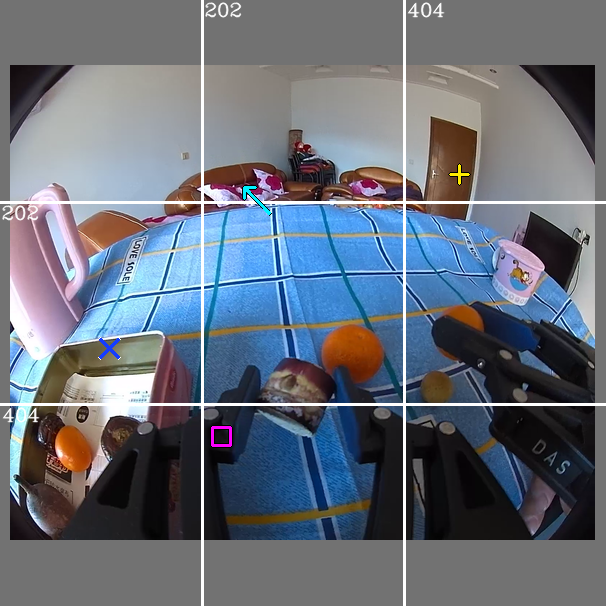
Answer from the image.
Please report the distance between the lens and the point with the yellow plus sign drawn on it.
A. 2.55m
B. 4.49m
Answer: A
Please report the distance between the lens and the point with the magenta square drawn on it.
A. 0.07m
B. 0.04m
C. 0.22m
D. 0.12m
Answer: A
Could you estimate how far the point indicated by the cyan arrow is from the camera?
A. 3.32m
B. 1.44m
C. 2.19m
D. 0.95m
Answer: C
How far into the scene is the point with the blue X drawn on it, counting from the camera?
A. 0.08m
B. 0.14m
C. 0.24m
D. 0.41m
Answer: B
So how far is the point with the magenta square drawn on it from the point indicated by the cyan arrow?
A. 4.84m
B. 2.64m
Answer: B
